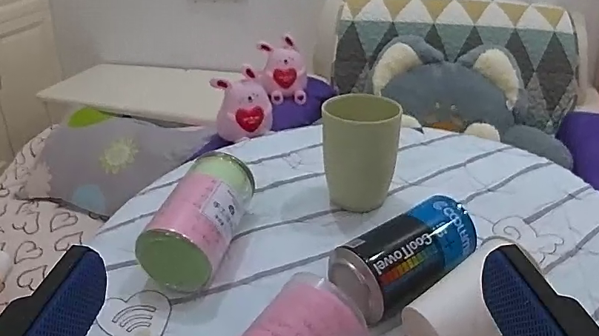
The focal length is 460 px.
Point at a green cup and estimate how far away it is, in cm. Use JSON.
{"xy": [360, 126], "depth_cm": 41.6}
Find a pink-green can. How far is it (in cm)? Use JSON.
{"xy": [187, 237], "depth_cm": 33.1}
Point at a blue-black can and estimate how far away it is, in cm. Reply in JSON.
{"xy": [385, 266], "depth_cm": 30.3}
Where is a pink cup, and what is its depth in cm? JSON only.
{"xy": [310, 327], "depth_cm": 25.9}
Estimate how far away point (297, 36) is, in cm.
151.2
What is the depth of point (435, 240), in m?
0.33
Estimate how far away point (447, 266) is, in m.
0.33
